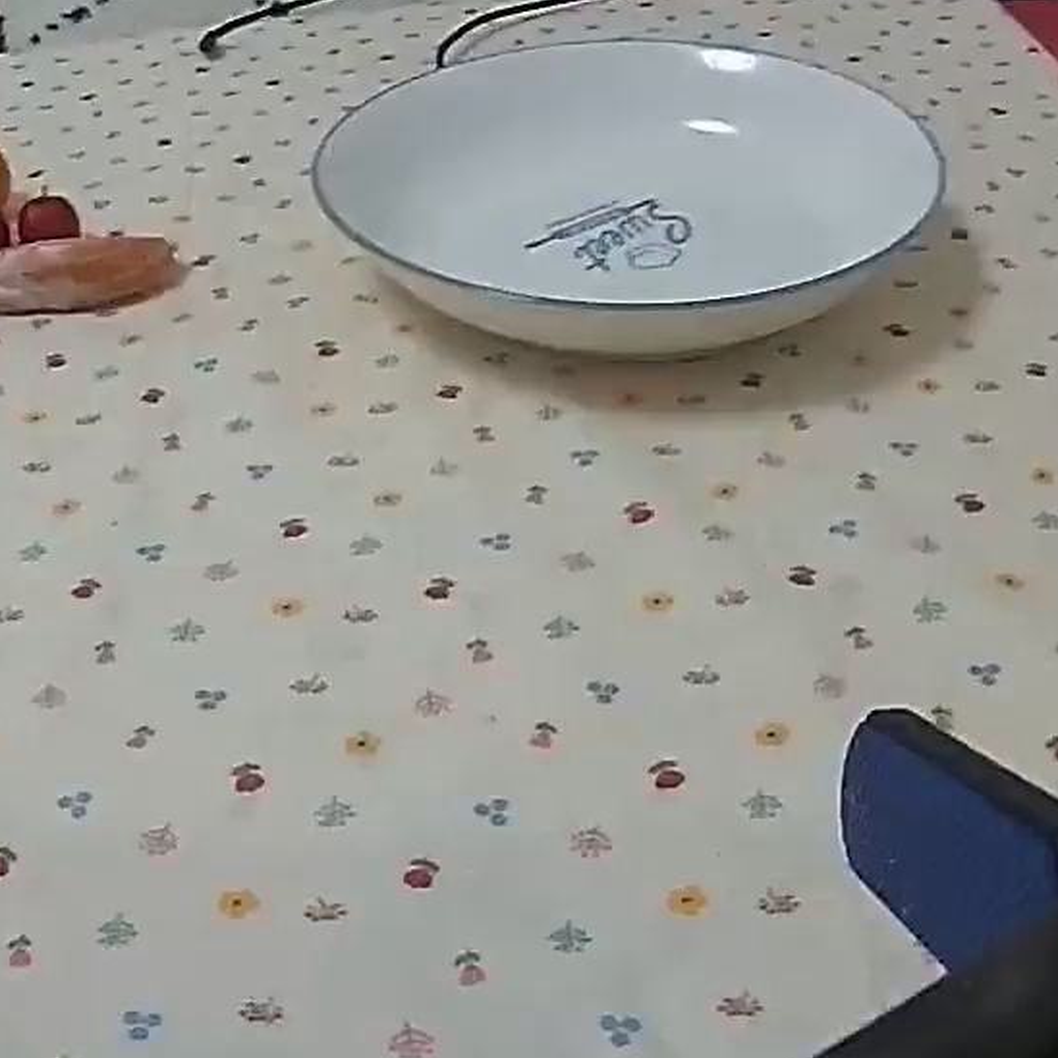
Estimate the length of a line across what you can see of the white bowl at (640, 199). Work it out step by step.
Real size ≈ 19.6 cm
Edge pixels: (317, 198), (939, 198)
Size in pixels = 939 - 317 = 622 px
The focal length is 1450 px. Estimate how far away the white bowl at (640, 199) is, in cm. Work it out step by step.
Distance from the camera = focal length * real size / size in pixels = 1450 * 19.6 / 622 = 45.7 cm
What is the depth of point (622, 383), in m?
0.41
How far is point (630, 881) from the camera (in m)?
0.27
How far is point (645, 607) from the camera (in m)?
0.33
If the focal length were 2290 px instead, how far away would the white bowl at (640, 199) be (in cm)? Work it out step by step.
Distance from the camera = focal length * real size / size in pixels = 2290 * 19.6 / 622 = 72.2 cm
